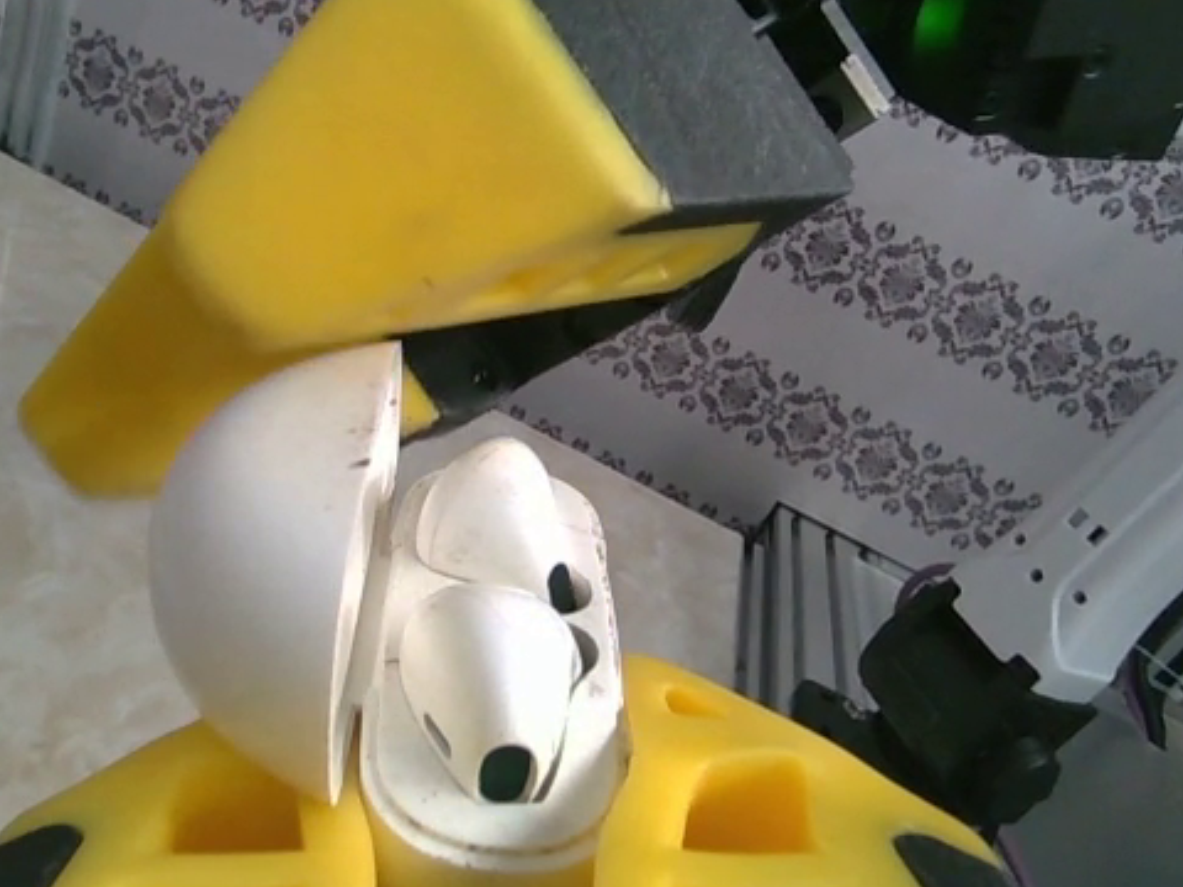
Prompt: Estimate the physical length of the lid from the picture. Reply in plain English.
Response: Along its longest axis, the lid measures 31 mm.

